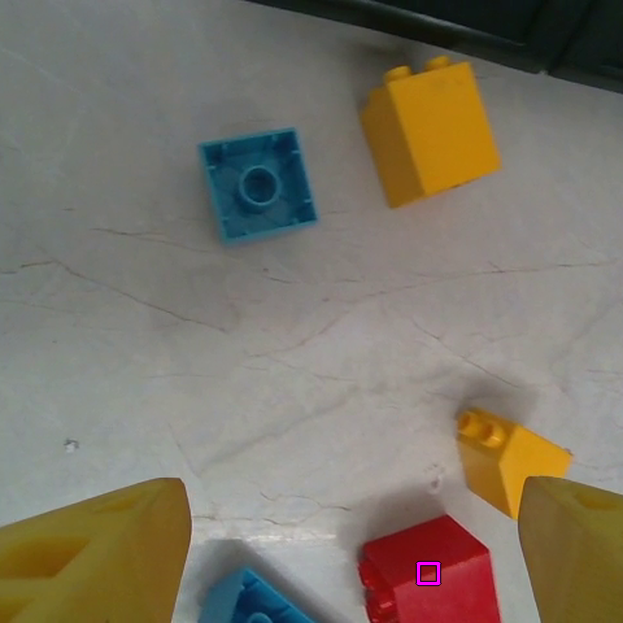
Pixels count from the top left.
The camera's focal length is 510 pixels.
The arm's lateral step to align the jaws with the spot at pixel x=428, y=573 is 2.7 cm to the right.
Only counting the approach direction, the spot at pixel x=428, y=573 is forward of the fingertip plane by 5.0 cm.
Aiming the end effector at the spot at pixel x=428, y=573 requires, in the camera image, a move down.
